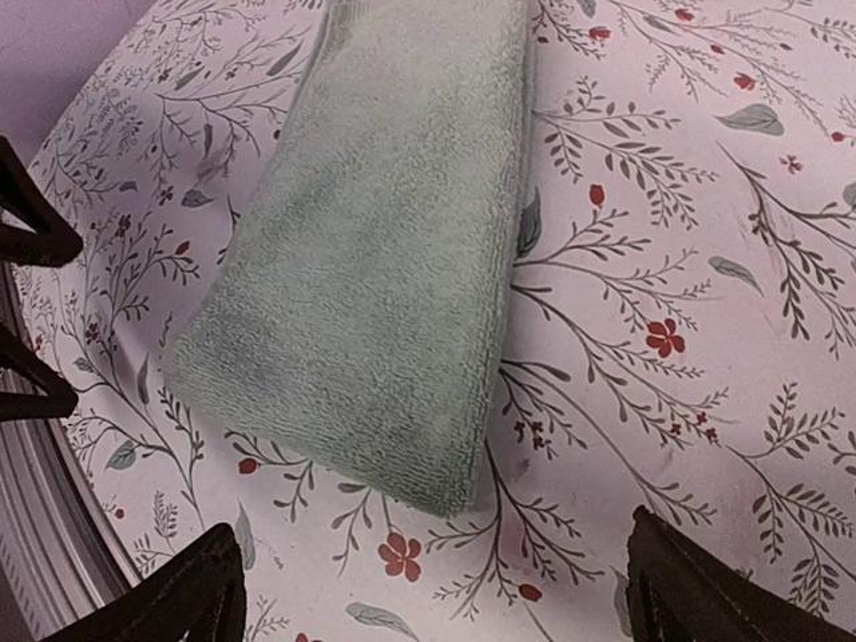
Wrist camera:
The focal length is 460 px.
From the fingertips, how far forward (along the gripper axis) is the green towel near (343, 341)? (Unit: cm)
Approximately 8.7 cm
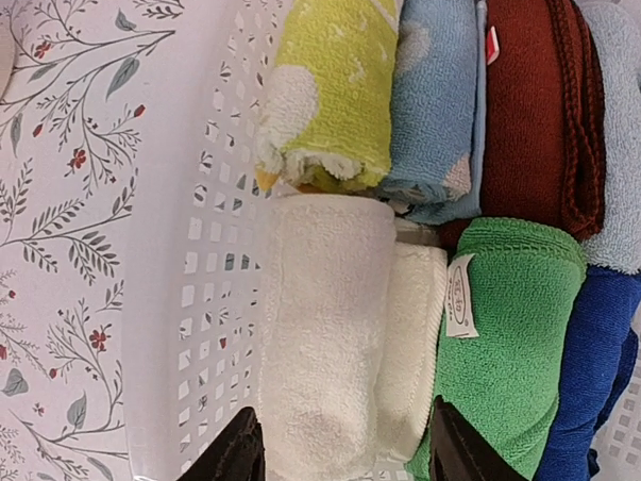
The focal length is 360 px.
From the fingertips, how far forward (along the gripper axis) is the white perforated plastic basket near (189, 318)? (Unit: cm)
Approximately 2.3 cm
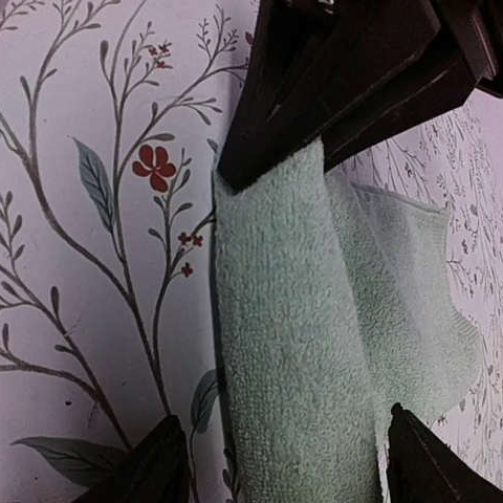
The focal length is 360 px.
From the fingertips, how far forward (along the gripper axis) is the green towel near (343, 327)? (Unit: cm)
Approximately 1.5 cm
